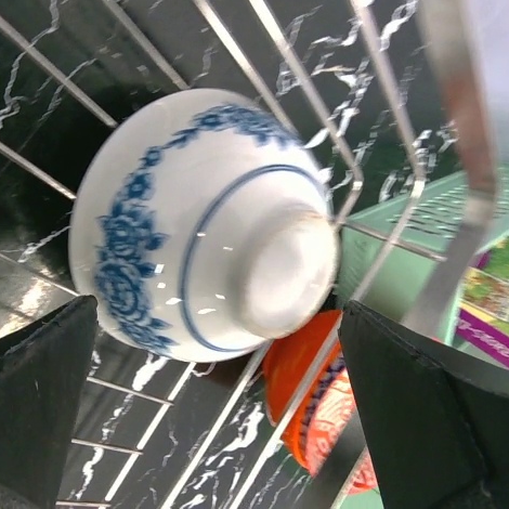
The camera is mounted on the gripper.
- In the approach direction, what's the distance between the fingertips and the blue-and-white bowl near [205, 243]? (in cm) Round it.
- 1 centimeter
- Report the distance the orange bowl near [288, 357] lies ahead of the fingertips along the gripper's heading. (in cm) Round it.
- 4 centimeters
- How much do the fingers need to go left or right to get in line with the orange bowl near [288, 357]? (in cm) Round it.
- right 5 centimeters
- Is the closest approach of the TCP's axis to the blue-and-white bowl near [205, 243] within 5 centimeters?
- yes
